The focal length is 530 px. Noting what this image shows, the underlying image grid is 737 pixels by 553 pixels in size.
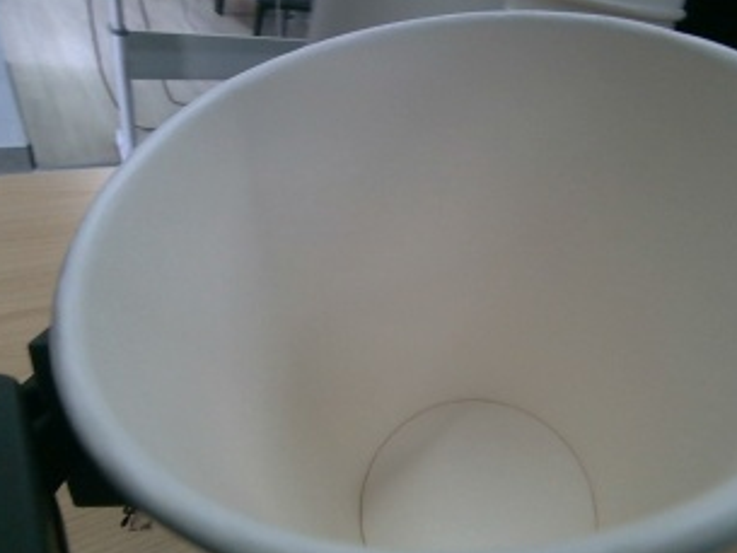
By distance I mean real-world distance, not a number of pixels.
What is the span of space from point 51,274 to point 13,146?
1.571 meters

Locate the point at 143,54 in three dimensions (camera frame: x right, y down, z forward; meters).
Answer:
(-0.676, -0.672, 1.620)

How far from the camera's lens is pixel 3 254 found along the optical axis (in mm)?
325

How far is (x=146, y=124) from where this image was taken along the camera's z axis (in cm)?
194.0

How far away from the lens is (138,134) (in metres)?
1.900

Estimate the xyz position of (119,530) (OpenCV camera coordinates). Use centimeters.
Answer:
(-9.4, 9.6, 20.5)

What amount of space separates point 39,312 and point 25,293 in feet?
0.063

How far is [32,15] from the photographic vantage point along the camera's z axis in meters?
2.638

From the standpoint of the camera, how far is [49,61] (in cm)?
224.0

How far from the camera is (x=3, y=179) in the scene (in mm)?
393

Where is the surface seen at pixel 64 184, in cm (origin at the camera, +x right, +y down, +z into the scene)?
(-22.3, -6.8, 40.0)

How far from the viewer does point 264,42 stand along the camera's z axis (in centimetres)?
177.3

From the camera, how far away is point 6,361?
0.261m

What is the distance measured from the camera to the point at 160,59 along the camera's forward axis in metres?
1.653
